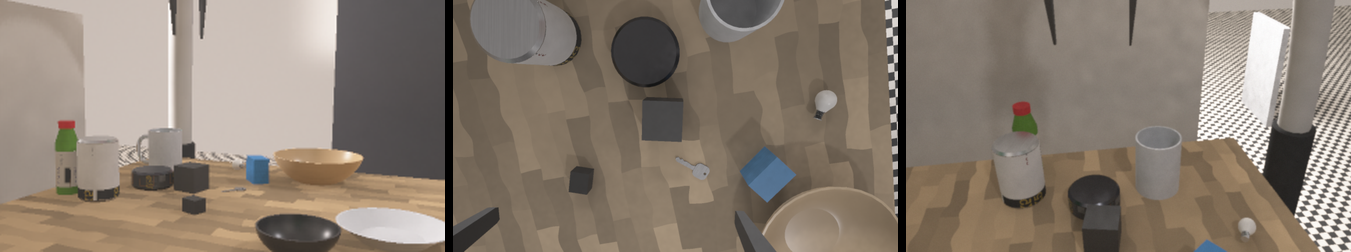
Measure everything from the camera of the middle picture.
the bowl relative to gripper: right: 25.1 centimeters / down: 16.2 centimeters / forward: 29.4 centimeters
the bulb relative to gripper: right: 21.2 centimeters / up: 1.6 centimeters / forward: 27.1 centimeters
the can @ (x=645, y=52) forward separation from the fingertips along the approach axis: 26.2 centimeters
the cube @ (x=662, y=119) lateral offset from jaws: right: 0.4 centimeters
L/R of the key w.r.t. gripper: right
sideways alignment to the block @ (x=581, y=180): left: 11.0 centimeters
